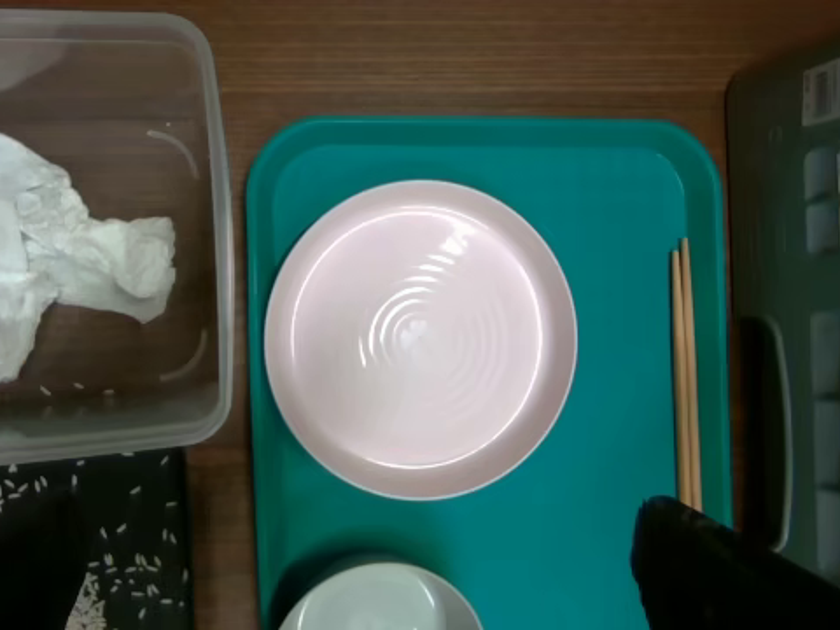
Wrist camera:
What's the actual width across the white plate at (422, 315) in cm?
18.4 centimetres
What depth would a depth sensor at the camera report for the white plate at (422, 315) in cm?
34.8 centimetres
